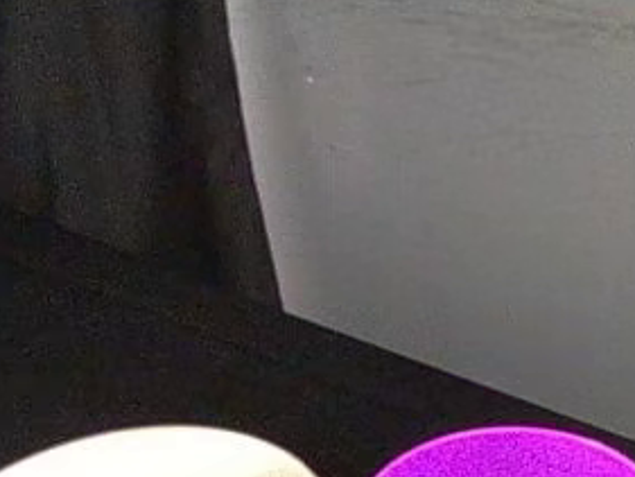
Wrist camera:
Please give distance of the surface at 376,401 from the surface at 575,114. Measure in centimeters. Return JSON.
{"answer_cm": 35.9}
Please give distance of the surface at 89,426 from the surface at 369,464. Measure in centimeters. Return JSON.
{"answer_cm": 15.9}
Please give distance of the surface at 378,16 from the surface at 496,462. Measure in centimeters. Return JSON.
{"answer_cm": 73.2}
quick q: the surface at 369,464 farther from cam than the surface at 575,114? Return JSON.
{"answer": false}
